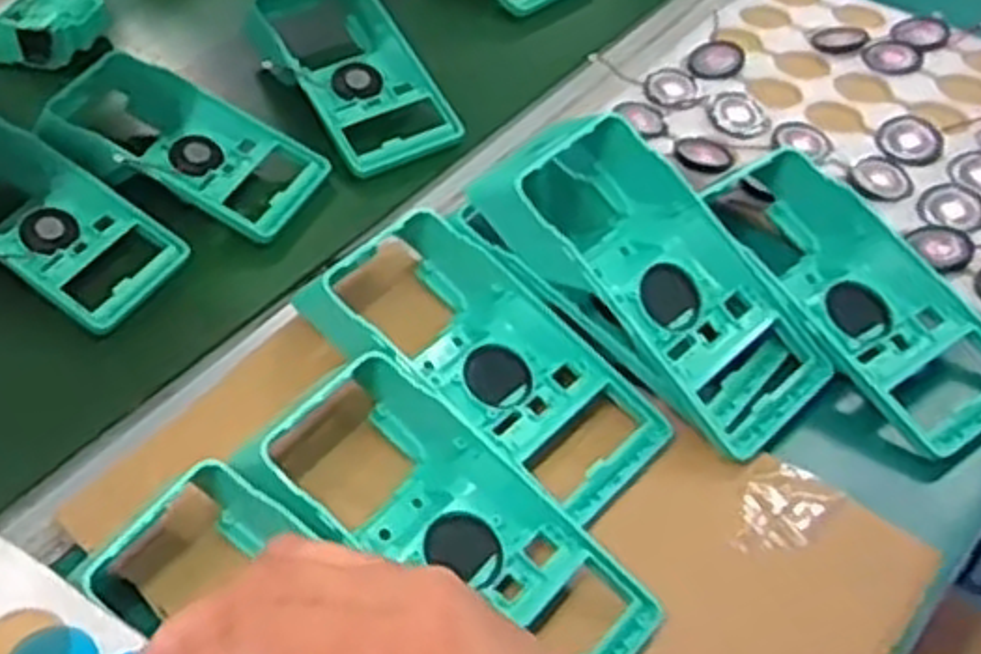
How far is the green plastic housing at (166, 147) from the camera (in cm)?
71.1
